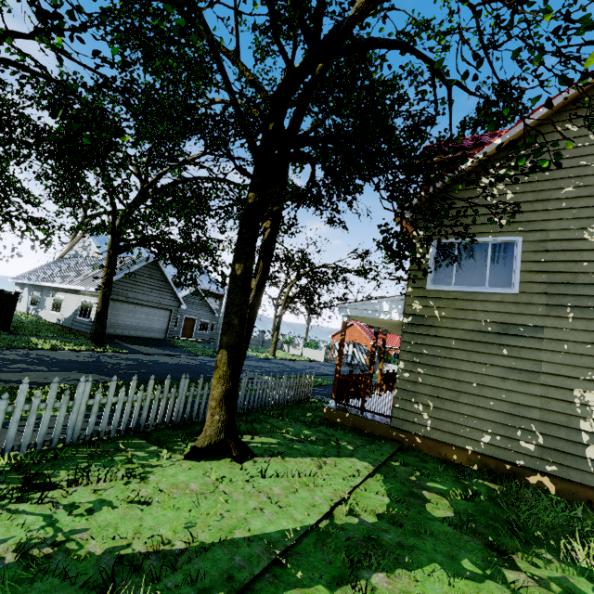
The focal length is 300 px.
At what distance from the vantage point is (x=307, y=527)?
3.59m

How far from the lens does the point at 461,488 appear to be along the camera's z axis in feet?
18.2

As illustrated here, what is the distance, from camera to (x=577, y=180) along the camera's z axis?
6750 millimetres

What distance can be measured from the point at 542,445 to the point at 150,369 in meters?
13.5

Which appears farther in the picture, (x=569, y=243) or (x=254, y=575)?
(x=569, y=243)

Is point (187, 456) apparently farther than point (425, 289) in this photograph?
No

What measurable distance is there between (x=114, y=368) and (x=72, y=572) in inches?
435

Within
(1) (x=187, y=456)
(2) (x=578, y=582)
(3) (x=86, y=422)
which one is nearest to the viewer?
(2) (x=578, y=582)

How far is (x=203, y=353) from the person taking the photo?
2266 cm

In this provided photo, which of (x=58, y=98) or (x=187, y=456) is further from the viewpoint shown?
(x=58, y=98)

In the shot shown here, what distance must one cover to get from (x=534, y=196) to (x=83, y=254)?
34843 millimetres

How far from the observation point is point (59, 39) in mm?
3873

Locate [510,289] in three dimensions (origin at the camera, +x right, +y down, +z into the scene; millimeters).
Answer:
(5057, -187, 7051)

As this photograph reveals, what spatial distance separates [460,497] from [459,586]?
258 cm

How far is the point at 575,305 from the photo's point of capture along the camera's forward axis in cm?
636

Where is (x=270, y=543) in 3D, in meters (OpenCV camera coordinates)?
(-0.29, 2.67, 3.21)

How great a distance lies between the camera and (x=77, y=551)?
273cm

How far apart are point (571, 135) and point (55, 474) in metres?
11.8

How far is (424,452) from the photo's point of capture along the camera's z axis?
731 cm

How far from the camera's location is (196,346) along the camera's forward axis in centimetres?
2633

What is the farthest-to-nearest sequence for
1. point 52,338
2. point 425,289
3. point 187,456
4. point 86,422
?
point 52,338, point 425,289, point 86,422, point 187,456

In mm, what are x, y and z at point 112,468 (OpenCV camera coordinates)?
(-2665, 2477, 4297)

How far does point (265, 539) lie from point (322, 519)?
36.9 inches
